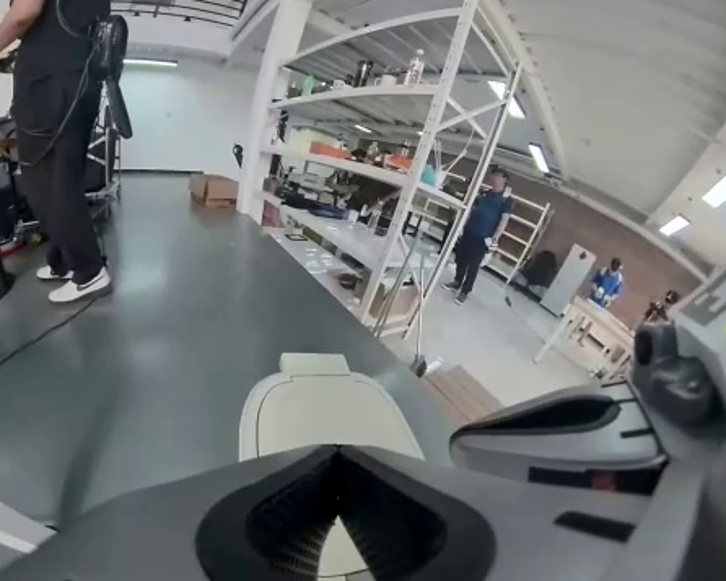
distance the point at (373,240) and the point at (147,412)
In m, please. 1.52 m.
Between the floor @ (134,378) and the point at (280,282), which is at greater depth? The point at (280,282).
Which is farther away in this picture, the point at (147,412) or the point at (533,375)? The point at (533,375).
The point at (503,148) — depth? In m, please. 4.74 m.
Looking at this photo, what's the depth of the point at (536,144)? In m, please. 3.55 m.
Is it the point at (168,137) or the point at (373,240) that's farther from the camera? The point at (168,137).
